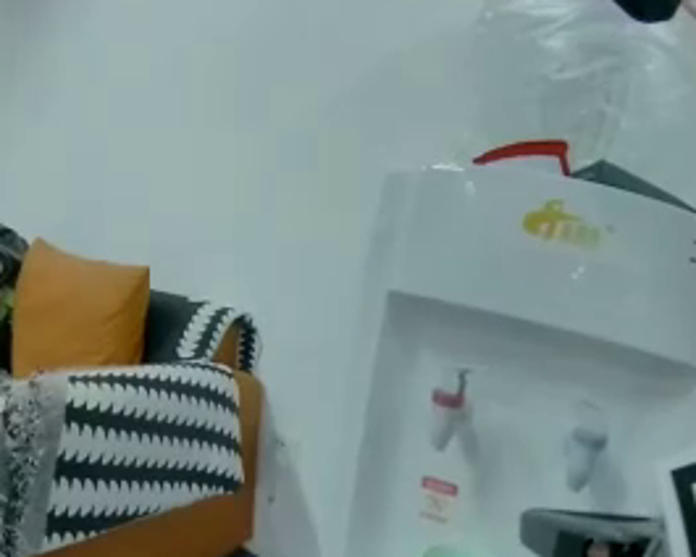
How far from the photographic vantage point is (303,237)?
31.20 inches

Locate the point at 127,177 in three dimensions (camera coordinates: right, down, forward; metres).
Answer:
(-0.611, -0.305, 1.135)

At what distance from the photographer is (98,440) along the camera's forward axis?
462mm

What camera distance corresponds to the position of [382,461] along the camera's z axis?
322mm

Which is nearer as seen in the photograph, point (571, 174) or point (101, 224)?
point (571, 174)

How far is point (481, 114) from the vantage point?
387 millimetres

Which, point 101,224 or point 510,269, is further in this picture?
point 101,224

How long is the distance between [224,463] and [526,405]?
53.3cm

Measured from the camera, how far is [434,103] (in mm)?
695

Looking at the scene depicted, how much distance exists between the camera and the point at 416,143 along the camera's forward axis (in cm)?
70.1

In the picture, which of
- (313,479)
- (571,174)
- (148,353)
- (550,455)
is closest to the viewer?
(550,455)

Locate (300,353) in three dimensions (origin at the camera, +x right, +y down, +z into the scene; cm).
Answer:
(-9.3, 14.0, 76.9)

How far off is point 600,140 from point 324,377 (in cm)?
58.7

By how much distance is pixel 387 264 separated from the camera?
315 mm

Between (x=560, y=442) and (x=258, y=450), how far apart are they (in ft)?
2.298

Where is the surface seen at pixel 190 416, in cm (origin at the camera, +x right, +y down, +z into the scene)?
(-25.4, 20.0, 59.6)

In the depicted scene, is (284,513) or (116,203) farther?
(116,203)

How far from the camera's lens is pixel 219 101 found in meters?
0.970

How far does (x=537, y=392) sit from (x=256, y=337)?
2.125ft

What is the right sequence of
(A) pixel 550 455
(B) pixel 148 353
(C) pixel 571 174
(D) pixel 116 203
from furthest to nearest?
(D) pixel 116 203
(B) pixel 148 353
(C) pixel 571 174
(A) pixel 550 455

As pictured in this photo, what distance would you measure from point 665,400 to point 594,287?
0.103 meters

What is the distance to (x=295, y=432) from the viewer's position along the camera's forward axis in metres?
0.759

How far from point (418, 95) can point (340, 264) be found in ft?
1.069
